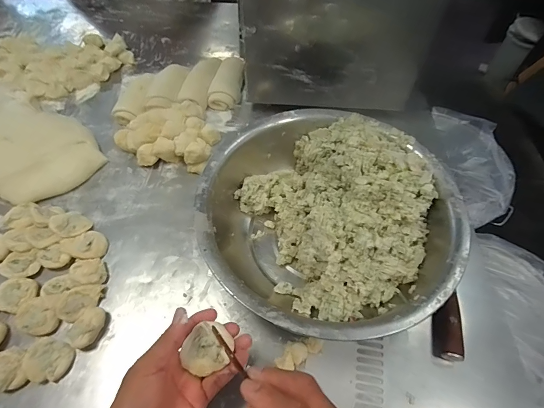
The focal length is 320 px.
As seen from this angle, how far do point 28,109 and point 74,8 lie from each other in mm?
579

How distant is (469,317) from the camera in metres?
0.943

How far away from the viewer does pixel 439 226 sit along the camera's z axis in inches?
19.59

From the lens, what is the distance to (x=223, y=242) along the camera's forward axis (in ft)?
1.810

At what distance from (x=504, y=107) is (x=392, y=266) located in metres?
2.304

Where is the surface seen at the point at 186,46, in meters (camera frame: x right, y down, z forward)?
(-0.245, -0.453, 0.930)

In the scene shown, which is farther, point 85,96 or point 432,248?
point 85,96

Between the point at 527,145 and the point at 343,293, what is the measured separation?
2.204 meters

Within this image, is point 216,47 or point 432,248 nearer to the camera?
point 432,248

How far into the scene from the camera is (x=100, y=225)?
0.585m

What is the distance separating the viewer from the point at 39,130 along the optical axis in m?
0.631

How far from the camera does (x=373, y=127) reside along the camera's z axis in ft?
1.862

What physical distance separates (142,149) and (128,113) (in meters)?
0.125

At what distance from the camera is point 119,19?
3.320 feet

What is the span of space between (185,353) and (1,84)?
782 mm

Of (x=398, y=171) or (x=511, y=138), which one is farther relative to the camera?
(x=511, y=138)

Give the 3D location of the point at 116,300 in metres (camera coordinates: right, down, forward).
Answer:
(-0.247, 0.152, 0.513)

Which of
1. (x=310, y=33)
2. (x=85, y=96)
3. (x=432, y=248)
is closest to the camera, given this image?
(x=432, y=248)

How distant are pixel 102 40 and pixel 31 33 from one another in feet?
0.799

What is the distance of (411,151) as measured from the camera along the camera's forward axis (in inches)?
21.45

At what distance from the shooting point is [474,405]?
2.865ft

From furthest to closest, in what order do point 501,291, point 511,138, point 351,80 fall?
point 511,138, point 501,291, point 351,80

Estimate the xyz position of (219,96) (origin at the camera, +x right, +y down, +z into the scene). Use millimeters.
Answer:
(-121, -250, 750)
